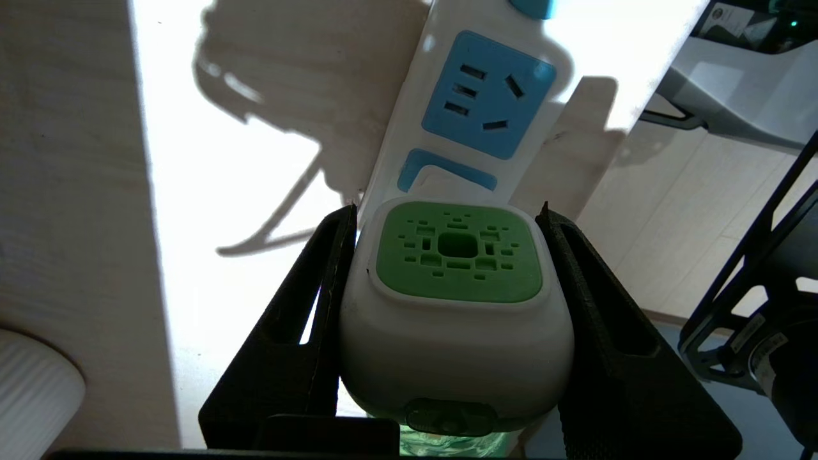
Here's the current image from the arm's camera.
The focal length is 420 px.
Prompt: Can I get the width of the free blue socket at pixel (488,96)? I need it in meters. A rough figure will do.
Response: approx. 0.04 m

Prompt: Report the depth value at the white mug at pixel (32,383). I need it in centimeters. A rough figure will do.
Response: approx. 26 cm

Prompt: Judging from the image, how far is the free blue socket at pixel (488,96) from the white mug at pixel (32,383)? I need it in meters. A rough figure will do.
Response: approx. 0.32 m

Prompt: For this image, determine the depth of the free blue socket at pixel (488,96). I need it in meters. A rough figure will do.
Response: approx. 0.16 m

